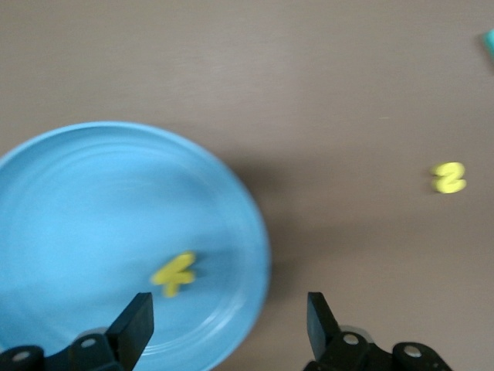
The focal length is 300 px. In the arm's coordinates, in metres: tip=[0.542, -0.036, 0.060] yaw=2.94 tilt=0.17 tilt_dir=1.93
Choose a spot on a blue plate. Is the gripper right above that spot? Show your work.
Blue plate: pixel (105, 200)
Spot straight below the gripper: (228, 255)
Offset right in the picture ≈ -0.083 m
Offset up in the picture ≈ 0.044 m
Picture right, in the arm's axes = (cos(yaw), sin(yaw)) = (cos(2.94), sin(2.94)) = (-0.980, 0.200)
Picture up, in the arm's axes = (-sin(yaw), cos(yaw)) = (-0.200, -0.980)
Move = offset right * picture right + offset up * picture up = -0.083 * (-0.980, 0.200) + 0.044 * (-0.200, -0.980) = (0.073, -0.060) m
New position = tip + move = (0.542, -0.036) + (0.073, -0.060) = (0.615, -0.096) m
Length of the move = sqrt(0.073^2 + (-0.060)^2) = 0.094 m
Lined up (within 0.02 m)? 0.094 >= 0.02, so no
